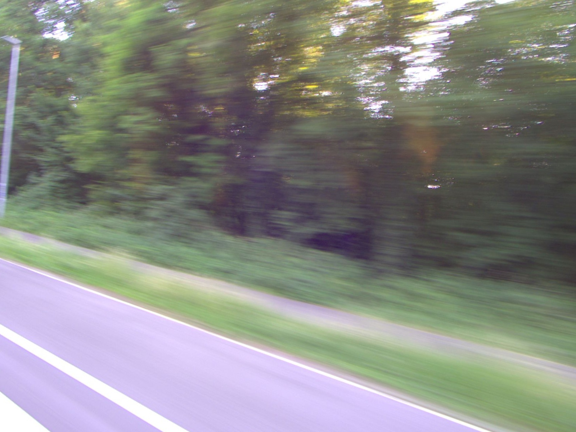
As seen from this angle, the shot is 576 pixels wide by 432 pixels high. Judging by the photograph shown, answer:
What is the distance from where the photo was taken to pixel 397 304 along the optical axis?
8.22m

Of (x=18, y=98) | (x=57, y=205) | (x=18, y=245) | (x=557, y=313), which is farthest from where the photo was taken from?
(x=18, y=98)

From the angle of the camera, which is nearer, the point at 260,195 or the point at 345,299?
the point at 345,299

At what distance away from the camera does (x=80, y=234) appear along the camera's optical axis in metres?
13.0

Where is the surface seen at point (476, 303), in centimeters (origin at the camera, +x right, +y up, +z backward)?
(438, -197, -850)

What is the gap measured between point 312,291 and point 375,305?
1.49 meters

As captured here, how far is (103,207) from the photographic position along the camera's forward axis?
1568cm

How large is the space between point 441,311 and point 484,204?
395 centimetres

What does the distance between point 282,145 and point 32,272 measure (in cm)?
700

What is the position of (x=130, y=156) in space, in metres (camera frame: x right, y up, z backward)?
(-5.90, 2.15, -13.07)

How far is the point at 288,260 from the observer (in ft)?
33.2

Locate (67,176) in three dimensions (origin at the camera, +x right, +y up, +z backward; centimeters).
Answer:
(-1163, 200, -1813)

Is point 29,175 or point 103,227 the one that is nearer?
point 103,227

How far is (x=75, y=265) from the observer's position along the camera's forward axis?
7769mm

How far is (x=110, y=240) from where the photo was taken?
38.7 feet

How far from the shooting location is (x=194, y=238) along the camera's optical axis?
12039mm

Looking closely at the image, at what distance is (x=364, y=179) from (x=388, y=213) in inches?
473

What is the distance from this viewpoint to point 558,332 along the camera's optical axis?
7.49 meters

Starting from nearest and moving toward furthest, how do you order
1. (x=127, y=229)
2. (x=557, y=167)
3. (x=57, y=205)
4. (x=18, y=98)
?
(x=557, y=167)
(x=127, y=229)
(x=57, y=205)
(x=18, y=98)

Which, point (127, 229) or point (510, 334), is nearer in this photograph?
point (510, 334)

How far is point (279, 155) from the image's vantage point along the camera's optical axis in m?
10.8

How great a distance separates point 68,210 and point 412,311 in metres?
17.6

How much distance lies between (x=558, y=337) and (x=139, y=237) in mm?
11995
